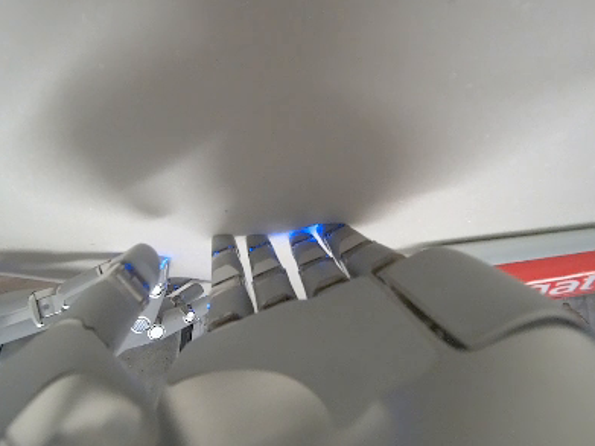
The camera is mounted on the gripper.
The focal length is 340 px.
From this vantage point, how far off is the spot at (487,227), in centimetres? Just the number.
18.1
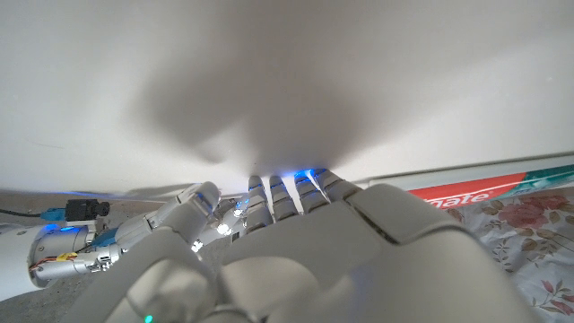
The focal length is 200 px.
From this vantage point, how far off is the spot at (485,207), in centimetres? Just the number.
44.8
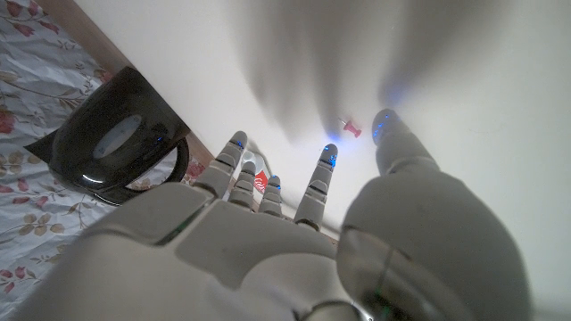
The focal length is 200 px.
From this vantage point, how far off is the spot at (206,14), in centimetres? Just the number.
16.7
